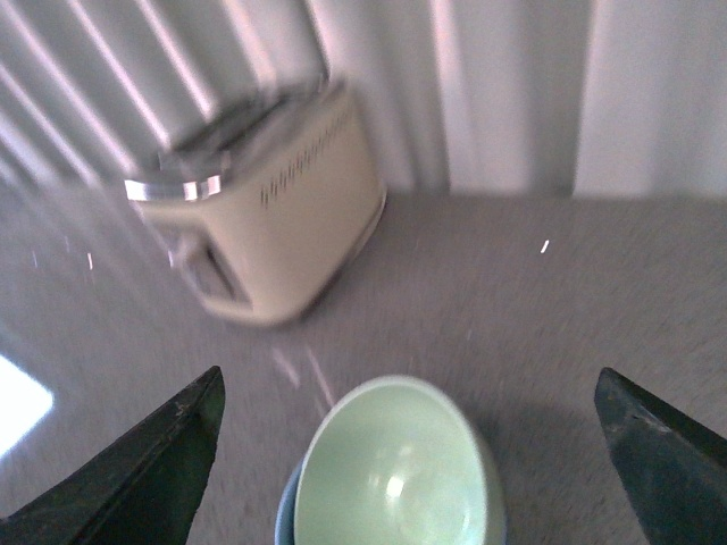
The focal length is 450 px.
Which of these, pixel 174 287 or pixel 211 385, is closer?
pixel 211 385

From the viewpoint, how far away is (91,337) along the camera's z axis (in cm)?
54.6

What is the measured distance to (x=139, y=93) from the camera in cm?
70.8

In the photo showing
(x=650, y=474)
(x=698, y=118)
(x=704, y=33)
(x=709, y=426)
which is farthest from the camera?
(x=698, y=118)

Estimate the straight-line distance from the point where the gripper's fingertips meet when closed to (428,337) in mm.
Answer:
309

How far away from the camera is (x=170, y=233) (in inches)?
15.29

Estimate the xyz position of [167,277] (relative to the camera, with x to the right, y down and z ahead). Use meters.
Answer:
(-0.257, 0.000, 0.591)

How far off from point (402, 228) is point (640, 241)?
0.786 ft

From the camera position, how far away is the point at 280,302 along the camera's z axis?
447 millimetres

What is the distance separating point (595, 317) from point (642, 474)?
317mm

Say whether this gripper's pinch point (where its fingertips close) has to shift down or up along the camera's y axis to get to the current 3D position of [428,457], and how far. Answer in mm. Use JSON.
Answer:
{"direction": "down", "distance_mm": 88}

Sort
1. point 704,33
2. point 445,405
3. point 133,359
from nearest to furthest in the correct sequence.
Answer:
point 445,405 < point 704,33 < point 133,359

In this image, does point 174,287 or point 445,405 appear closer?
point 445,405

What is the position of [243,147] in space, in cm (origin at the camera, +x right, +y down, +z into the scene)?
(-9.8, -10.7, 36.9)

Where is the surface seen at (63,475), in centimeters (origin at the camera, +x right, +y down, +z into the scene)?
(-27.7, 18.2, 41.3)

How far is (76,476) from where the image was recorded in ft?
0.219

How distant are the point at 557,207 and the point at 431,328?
0.202 meters

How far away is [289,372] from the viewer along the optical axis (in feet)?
1.370

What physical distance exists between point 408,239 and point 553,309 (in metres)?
0.182

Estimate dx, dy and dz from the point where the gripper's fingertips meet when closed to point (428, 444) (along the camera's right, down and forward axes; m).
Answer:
(0.032, 0.080, 0.176)

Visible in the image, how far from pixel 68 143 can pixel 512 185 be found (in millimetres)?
840

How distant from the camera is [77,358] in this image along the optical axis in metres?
0.527

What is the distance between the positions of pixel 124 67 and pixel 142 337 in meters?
0.436

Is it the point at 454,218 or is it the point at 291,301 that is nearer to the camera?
the point at 291,301

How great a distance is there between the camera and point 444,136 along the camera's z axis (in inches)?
21.19

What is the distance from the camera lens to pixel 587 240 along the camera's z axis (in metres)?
0.435

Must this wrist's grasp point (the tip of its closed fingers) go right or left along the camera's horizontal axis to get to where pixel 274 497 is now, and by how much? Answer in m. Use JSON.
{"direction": "left", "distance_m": 0.075}
